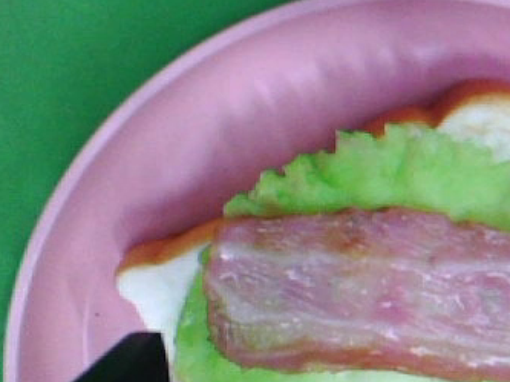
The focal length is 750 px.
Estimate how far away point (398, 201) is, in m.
0.198
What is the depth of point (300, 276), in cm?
19.5
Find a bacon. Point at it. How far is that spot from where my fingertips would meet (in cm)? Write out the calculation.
Where the fingertips would meet: pixel (349, 380), depth ≈ 12.1 cm
Bacon: pixel (391, 290), depth ≈ 19.8 cm
Forward = object depth − fingertip depth = 19.8 − 12.1 = 7.7 cm
Right of the fingertips ≈ 1.1 cm
Down from the fingertips ≈ -0.3 cm
Total distance = √(forward² + right² + down²) = √(7.7² + 1.1² + (-0.3)²) = 7.8 cm
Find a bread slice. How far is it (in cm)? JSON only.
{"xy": [490, 114], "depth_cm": 20.3}
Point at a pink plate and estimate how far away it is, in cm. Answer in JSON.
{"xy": [262, 92], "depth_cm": 21.0}
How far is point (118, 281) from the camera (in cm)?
19.8
